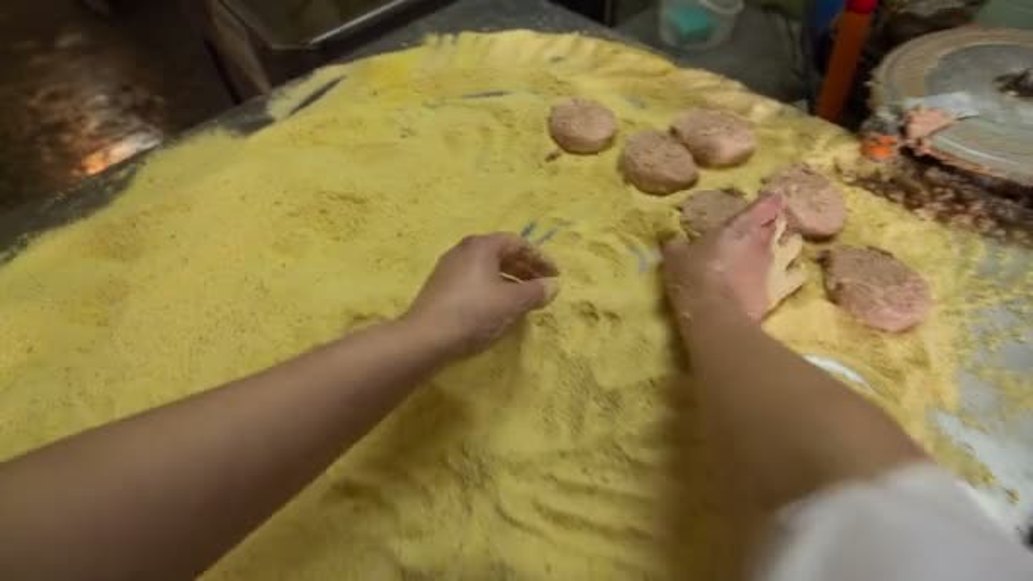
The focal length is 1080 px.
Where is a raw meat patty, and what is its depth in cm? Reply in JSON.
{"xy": [875, 287], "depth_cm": 72.4}
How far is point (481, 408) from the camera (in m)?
0.70
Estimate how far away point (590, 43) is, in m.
0.95
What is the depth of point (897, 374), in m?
0.70
